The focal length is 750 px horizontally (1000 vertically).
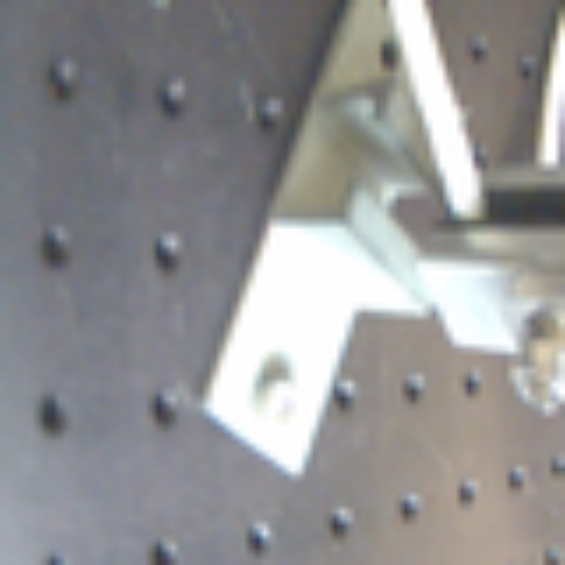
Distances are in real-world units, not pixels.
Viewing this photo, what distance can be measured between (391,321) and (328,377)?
0.025 meters

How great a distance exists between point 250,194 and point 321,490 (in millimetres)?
58

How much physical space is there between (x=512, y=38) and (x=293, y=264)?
0.103 m

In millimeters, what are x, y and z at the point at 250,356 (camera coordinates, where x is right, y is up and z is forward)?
(-7, -12, 165)

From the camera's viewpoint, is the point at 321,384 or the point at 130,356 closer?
the point at 130,356

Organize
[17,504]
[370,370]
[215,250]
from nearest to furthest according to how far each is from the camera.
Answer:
[17,504], [215,250], [370,370]

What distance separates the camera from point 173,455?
0.158 metres

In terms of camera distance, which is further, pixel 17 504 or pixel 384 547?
pixel 384 547

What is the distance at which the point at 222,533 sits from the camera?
0.166 meters

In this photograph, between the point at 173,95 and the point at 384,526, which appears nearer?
the point at 173,95

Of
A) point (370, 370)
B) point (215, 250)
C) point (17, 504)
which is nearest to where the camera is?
point (17, 504)

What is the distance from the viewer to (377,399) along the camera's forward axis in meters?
0.192

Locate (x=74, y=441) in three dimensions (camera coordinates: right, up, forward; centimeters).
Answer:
(-4.1, -2.4, 14.5)

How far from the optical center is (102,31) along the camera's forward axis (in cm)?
14.6

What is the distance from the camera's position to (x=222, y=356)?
16.2 centimetres

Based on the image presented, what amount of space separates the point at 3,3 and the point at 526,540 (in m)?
0.197

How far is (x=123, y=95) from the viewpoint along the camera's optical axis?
14.9 centimetres

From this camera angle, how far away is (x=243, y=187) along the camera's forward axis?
6.57 inches

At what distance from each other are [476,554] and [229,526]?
0.091 m

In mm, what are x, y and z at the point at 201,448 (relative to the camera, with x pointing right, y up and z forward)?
(-18, -27, 162)

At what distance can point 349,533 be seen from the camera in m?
0.188

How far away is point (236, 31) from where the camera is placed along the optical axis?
0.540ft
